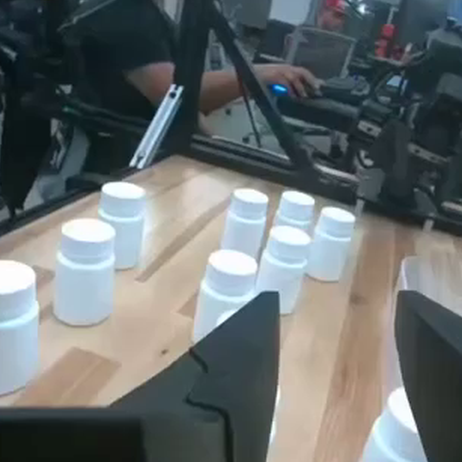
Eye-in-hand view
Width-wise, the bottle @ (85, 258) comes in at 38 millimetres.
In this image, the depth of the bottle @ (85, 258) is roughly 336 millimetres.
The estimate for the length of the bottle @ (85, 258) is 78 millimetres.
